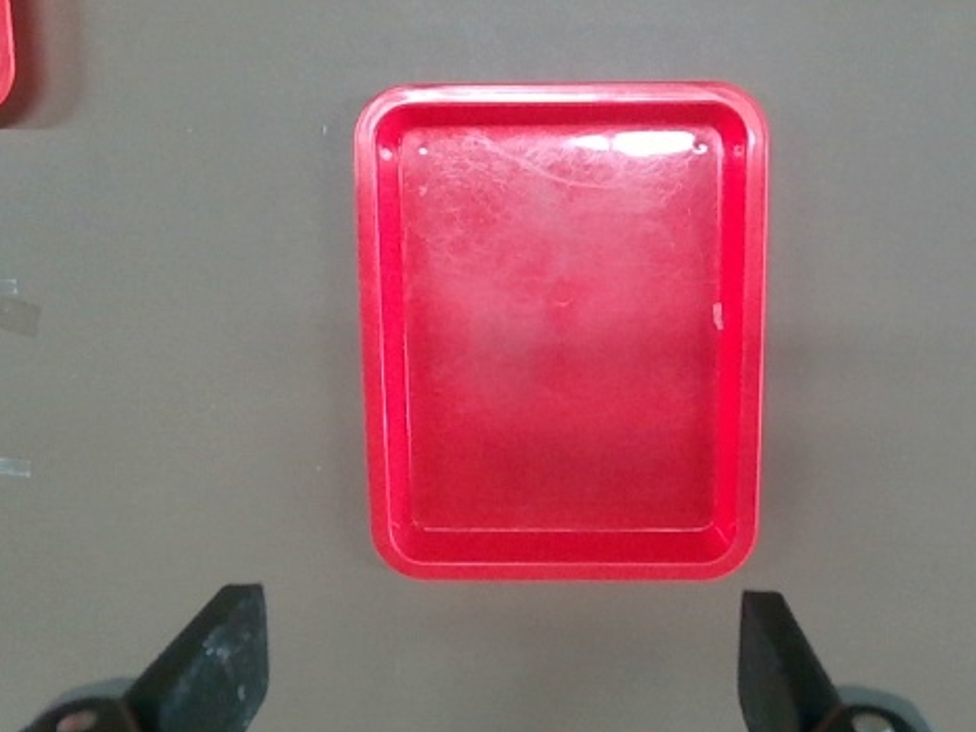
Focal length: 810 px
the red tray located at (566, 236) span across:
10.5 inches
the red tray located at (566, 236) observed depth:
21.8 inches
